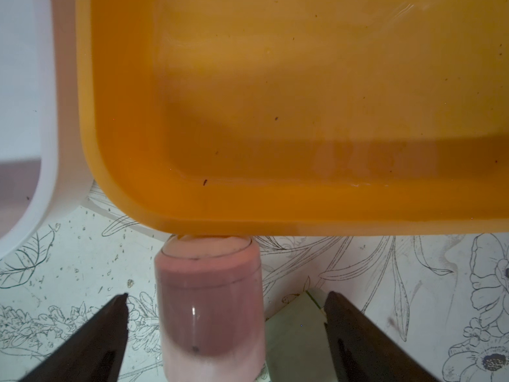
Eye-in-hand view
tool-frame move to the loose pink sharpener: Left: 0.8 cm, then down: 0.2 cm, then back: 0.0 cm.
